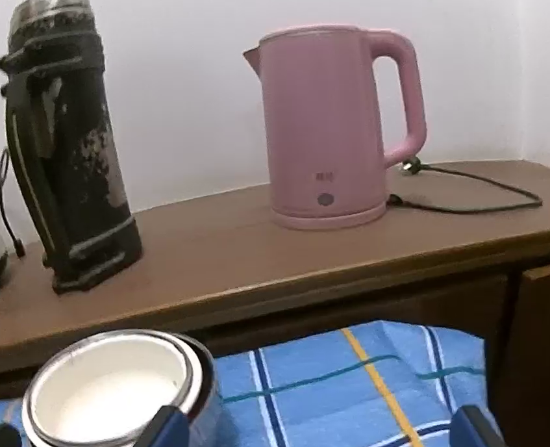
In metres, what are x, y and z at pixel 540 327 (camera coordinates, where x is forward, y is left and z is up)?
(0.386, -0.317, -0.111)

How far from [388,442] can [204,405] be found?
0.374ft

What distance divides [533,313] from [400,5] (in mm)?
596

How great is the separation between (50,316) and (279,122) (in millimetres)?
317

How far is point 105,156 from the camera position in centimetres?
40.0

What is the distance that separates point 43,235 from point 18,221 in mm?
386

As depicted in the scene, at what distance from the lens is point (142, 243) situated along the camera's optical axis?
50.5 cm

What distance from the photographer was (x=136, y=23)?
0.61 meters

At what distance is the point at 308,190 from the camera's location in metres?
0.43

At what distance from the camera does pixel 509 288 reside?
15.08 inches

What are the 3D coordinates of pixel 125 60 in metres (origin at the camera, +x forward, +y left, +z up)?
(0.623, 0.262, 0.294)

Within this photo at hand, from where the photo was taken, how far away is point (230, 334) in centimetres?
34.3

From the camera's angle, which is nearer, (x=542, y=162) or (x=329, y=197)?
(x=329, y=197)

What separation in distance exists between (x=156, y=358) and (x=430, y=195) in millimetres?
422

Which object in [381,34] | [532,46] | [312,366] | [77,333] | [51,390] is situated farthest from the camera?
[532,46]

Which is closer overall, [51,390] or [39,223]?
[51,390]

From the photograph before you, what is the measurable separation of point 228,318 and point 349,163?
0.696ft

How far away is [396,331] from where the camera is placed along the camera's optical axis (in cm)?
32.4

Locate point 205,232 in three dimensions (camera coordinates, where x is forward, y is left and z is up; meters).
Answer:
(0.500, 0.088, -0.010)

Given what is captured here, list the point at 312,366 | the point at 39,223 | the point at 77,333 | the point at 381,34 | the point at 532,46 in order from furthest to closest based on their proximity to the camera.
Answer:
the point at 532,46 → the point at 381,34 → the point at 39,223 → the point at 77,333 → the point at 312,366

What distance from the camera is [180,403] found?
0.19 m

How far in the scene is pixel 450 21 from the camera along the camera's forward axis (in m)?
0.67

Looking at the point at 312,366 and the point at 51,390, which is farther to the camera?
the point at 312,366
